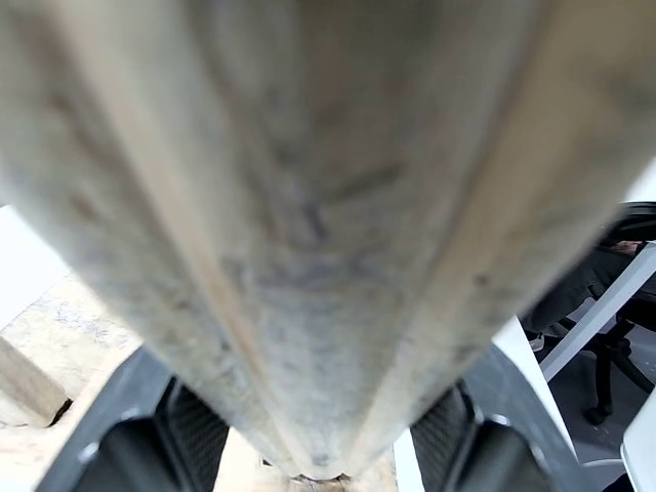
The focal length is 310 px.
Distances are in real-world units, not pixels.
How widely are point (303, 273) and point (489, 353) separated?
0.043m

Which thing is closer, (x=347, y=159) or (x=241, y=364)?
(x=347, y=159)

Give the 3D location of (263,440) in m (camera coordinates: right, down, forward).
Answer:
(-0.015, 0.042, 0.074)

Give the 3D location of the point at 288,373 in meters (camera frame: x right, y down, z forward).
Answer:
(-0.007, 0.020, 0.057)

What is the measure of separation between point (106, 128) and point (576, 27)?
0.160ft

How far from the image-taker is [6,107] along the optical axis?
3.2cm

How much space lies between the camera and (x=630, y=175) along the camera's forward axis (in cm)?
3.6

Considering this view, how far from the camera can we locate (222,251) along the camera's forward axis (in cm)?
4.1

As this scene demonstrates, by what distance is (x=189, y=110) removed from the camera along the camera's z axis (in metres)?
0.032

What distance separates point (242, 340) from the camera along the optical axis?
2.06 inches

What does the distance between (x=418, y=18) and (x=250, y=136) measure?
1.9 cm

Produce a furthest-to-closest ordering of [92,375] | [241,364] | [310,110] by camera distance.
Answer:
[92,375]
[241,364]
[310,110]

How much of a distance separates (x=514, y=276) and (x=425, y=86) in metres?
0.028

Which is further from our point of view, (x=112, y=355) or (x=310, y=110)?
(x=112, y=355)

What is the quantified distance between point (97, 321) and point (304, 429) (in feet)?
0.629

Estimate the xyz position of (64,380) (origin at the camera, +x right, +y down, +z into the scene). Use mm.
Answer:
(-140, 63, 163)

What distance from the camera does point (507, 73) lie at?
31 mm

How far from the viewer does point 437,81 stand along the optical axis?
1.21 inches

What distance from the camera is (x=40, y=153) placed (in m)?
0.034

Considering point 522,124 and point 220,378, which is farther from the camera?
point 220,378

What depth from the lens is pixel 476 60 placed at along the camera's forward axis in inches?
1.19

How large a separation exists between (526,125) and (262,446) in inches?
3.28

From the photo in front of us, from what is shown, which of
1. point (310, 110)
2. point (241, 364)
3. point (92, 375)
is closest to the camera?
point (310, 110)
